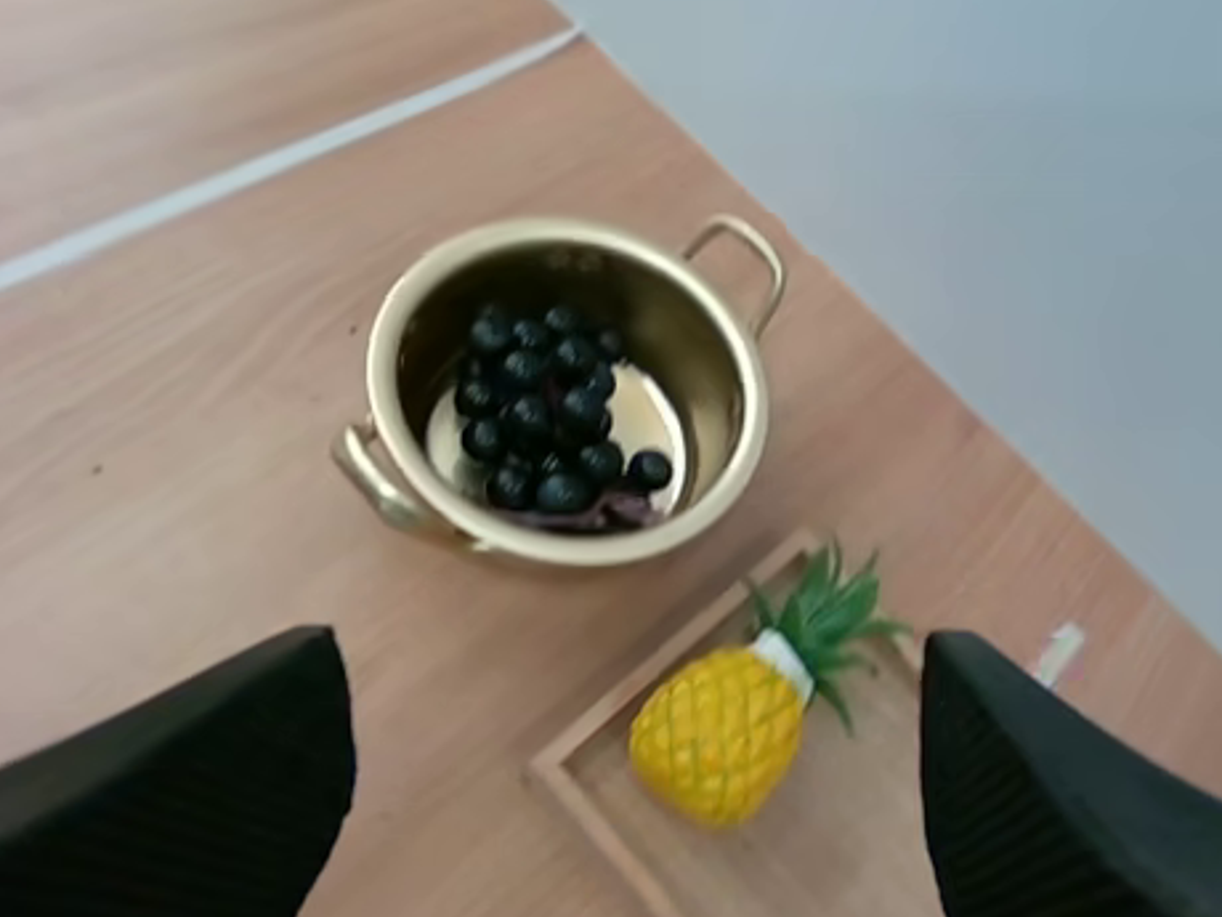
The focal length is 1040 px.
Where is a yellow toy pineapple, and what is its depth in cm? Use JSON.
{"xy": [718, 734], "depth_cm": 37.3}
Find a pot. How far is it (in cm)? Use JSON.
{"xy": [686, 402], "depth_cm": 49.8}
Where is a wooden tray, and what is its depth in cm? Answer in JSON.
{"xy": [800, 913], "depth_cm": 40.4}
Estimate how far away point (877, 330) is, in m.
0.586
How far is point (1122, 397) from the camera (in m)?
0.503
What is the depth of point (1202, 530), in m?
0.510
